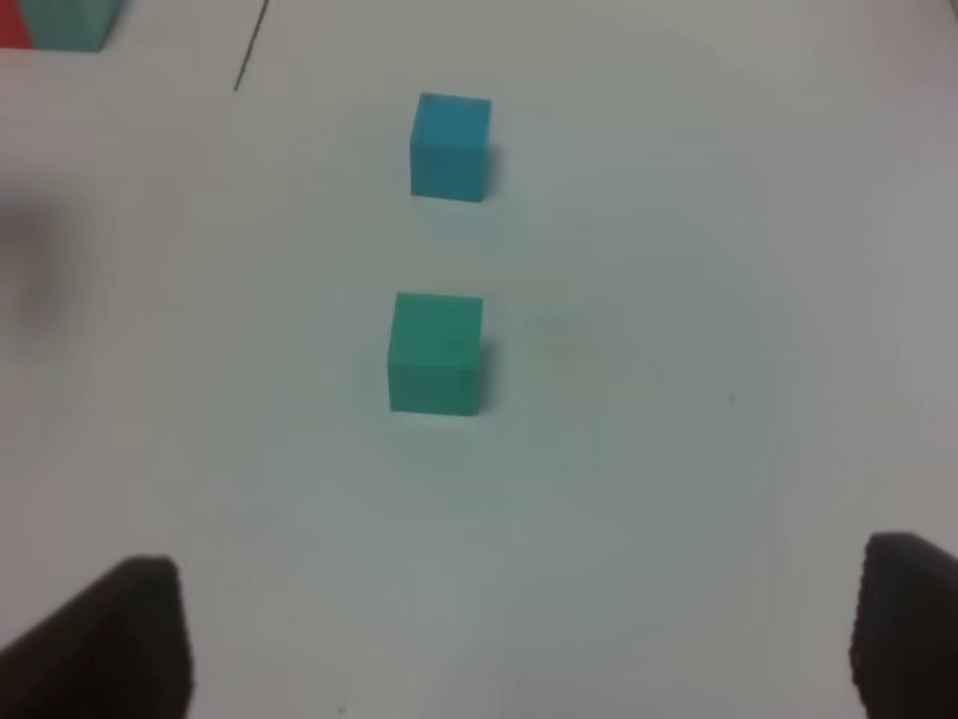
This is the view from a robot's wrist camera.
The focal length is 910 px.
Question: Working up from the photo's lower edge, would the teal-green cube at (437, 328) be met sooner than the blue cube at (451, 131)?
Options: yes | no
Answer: yes

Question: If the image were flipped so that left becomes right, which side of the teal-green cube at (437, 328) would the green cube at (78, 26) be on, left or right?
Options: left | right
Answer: right

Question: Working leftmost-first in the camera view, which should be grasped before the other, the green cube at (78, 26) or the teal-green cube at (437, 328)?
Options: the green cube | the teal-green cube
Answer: the green cube

